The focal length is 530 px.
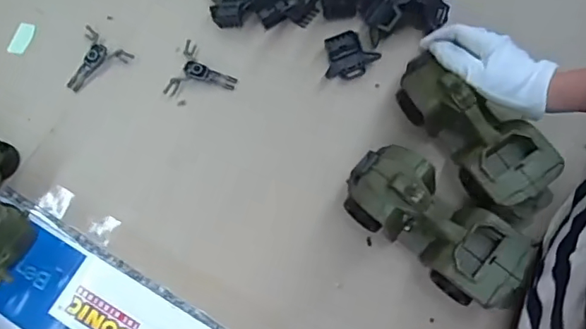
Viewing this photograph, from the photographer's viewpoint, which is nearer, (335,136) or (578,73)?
(578,73)

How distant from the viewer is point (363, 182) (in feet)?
1.701

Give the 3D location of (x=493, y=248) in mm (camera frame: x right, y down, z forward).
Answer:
(195, 81, 510)

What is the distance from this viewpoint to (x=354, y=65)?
618 millimetres

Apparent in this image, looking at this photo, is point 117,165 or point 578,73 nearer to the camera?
point 578,73

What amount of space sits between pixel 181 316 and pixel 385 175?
0.833ft

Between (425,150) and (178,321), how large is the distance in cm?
32.1

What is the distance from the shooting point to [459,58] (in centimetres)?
52.2

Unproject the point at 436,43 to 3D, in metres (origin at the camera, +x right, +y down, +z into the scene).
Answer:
(0.146, -0.124, 0.536)

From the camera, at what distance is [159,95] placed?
627mm

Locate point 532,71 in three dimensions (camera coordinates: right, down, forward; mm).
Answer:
(234, -91, 514)

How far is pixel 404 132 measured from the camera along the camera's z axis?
595mm

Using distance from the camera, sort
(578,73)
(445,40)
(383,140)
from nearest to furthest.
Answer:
(578,73), (445,40), (383,140)

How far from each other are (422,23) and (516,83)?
0.157m

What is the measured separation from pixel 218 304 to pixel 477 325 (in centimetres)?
26.3

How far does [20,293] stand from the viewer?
562 mm

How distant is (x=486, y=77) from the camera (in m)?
0.511

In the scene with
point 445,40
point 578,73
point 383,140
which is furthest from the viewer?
point 383,140

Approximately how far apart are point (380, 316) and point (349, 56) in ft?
0.969

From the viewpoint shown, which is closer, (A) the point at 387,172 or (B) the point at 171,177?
(A) the point at 387,172

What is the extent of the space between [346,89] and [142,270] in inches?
11.94

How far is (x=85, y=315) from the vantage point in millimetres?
547

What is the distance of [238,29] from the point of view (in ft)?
2.085
